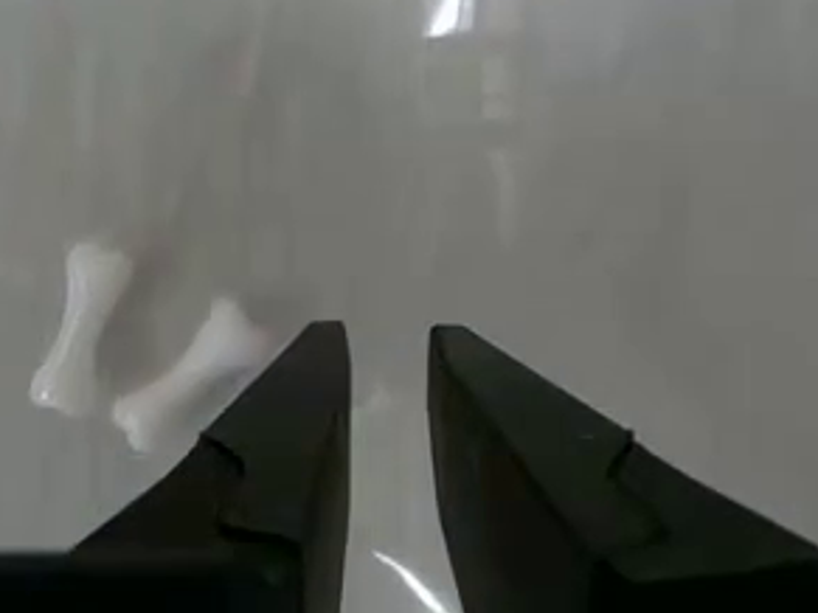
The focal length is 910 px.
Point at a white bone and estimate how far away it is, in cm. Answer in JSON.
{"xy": [66, 389], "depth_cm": 13.3}
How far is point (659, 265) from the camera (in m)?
0.132
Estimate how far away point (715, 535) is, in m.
0.060
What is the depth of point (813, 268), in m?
0.133
